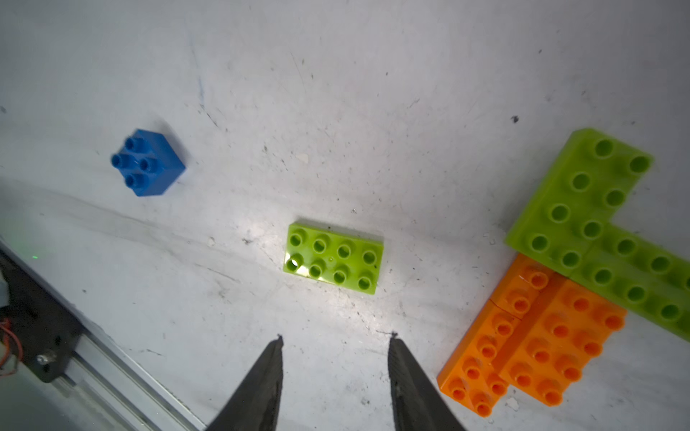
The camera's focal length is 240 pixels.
from the camera's view, the lime-green lego brick at pixel 327,256 is, relative to the blue brick at pixel 147,162, on the right.
The way the lime-green lego brick at pixel 327,256 must go, vertically in the frame, to land at the blue brick at pixel 147,162 is up.
